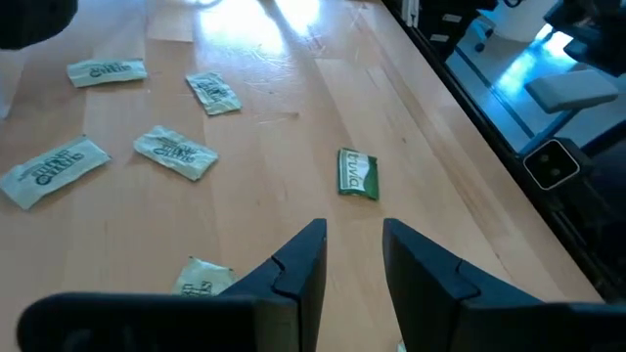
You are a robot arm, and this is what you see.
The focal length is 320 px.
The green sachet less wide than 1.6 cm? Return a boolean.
false
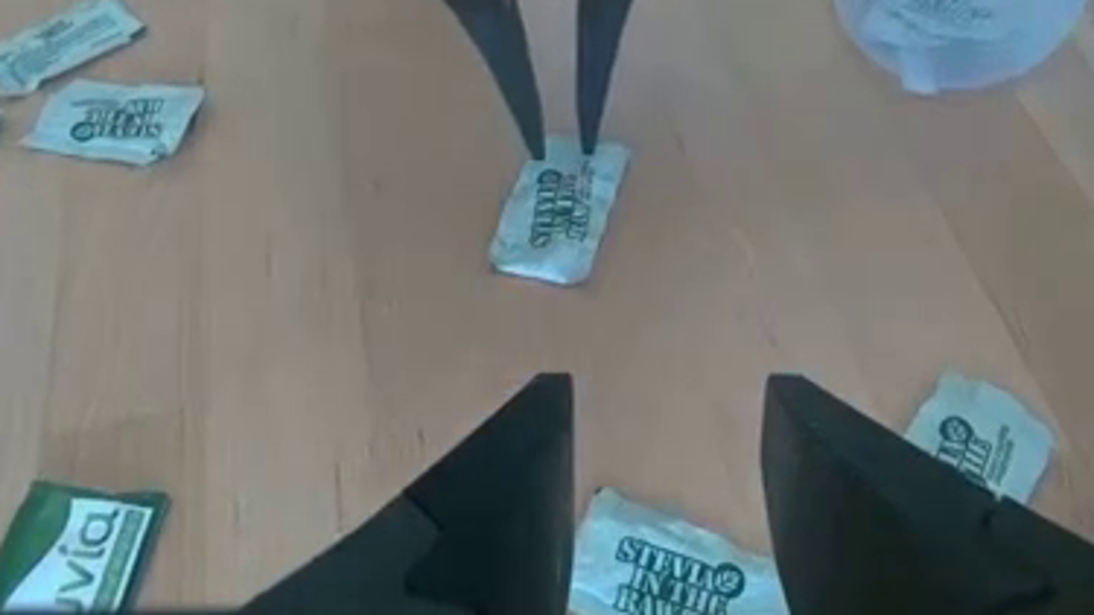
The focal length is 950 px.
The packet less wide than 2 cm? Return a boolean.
false
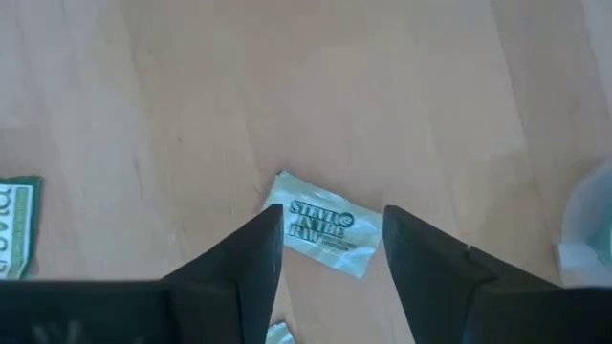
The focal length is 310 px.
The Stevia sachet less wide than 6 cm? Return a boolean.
true
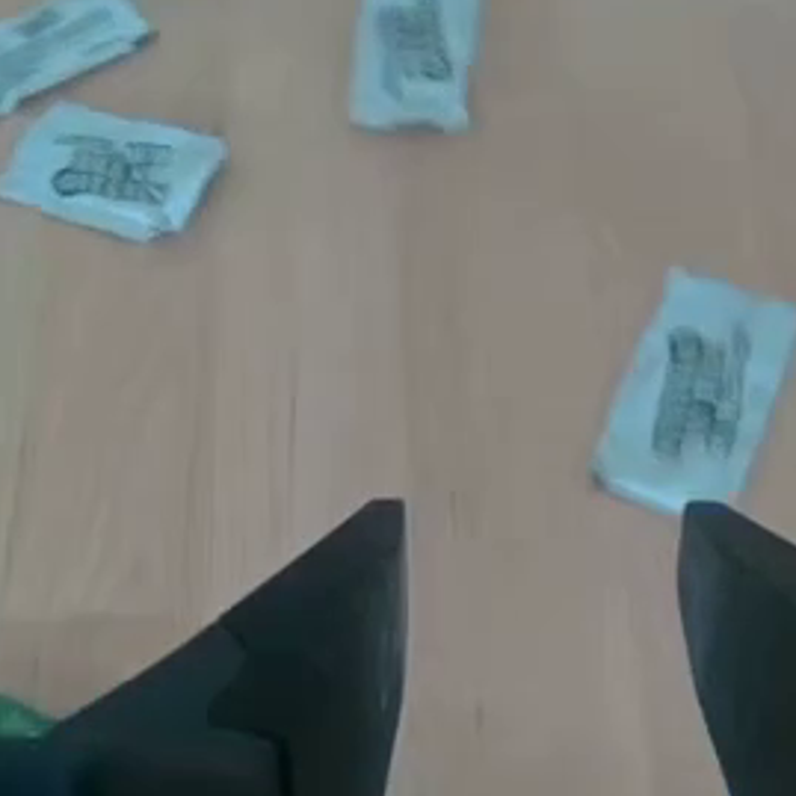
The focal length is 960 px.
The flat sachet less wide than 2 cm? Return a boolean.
false
